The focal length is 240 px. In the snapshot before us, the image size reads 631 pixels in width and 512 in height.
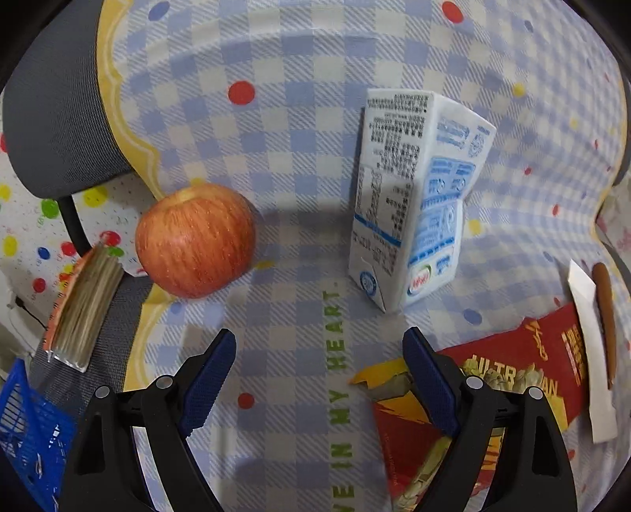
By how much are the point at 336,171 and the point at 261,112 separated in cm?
5.9

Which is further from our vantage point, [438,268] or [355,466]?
[438,268]

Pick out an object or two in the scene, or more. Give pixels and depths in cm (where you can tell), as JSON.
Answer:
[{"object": "apple", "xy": [195, 240], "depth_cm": 12.0}, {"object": "blue basket", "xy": [28, 429]}, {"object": "milk carton", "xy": [414, 197], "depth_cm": 8.8}, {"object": "book", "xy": [83, 311]}, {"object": "red snack wrapper", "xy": [513, 378], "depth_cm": 8.9}]

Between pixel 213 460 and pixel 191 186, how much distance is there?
17.0 cm

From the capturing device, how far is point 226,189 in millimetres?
140

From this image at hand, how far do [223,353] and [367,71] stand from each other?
15.1 cm

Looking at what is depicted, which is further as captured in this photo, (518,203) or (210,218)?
(518,203)

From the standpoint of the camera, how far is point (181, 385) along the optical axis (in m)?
0.067

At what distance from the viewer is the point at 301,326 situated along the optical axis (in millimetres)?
135

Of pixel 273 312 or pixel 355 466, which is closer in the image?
pixel 355 466

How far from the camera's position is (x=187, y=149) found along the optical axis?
124mm

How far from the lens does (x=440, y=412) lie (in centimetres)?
6.5

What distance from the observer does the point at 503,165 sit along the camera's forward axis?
5.72 inches

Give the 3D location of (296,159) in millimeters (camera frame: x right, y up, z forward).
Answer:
(-13, 66, 137)

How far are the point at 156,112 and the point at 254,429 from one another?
0.184 m

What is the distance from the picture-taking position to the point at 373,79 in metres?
0.095

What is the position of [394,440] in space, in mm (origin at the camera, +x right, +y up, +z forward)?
(33, -73, 81)

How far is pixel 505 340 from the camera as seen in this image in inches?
4.19
